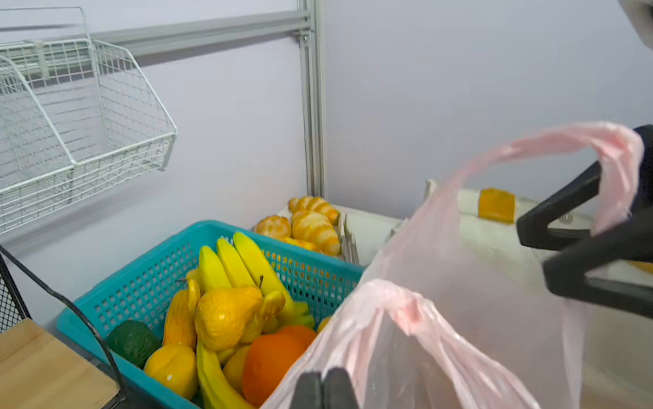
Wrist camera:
- Next, the distance between the spot at (93, 50) and the spot at (629, 58).
1. 2894 millimetres
2. 354 millimetres
3. 713 millimetres
4. 1437 millimetres
- 3. 713 millimetres
- Measure the spot at (249, 68) to the spot at (357, 267), straight line.
1. 402 millimetres
2. 184 millimetres
- 1. 402 millimetres
- How far away does the spot at (629, 58) sit from the point where this was shot?
1. 536 millimetres
2. 1162 millimetres
- 1. 536 millimetres
- Can you estimate how far the spot at (312, 246) is from the spot at (488, 10)?
1. 480 millimetres
2. 338 millimetres
- 1. 480 millimetres
